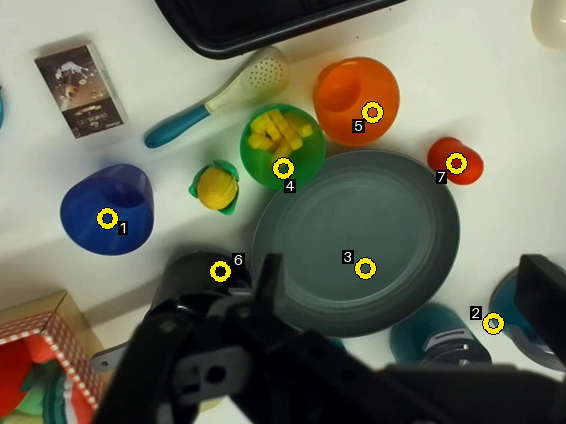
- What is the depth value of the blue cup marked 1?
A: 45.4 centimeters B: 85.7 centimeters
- A
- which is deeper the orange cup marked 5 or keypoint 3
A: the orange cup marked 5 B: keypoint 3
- B
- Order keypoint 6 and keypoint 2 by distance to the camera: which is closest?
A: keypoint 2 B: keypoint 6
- B
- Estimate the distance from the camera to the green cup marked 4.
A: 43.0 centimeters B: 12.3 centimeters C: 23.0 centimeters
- A
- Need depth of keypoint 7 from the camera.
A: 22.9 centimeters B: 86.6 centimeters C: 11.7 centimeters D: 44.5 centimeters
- D
